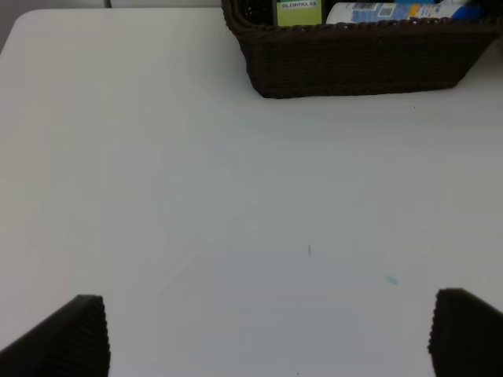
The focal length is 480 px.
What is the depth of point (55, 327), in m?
0.101
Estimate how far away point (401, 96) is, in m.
0.584
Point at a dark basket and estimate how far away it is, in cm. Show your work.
Location: (354, 64)
Endpoints: (239, 47), (474, 63)
Size in the image = √((474 − 239)² + (63 − 47)²) = 236 px
Real size ≈ 26.7 cm
Depth = focal length × real size / size in the image = 480 × 26.7 / 236 = 54.3 cm
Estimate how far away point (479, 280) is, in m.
0.439
